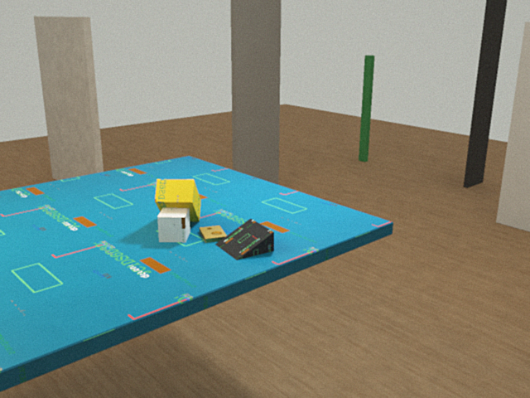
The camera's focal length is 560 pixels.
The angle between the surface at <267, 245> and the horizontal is 90 deg.
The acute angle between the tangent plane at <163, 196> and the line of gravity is 41 deg.
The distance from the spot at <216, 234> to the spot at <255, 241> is 11.4cm.
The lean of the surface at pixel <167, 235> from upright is 0 deg.
